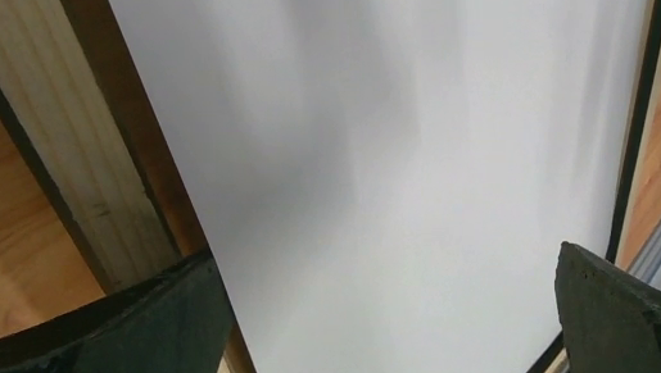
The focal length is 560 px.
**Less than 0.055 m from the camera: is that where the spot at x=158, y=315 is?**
no

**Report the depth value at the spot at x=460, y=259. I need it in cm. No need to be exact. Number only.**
26

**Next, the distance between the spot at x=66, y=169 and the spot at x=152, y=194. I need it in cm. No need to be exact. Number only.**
2

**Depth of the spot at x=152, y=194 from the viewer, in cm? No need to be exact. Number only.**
13

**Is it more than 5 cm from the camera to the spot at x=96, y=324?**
yes

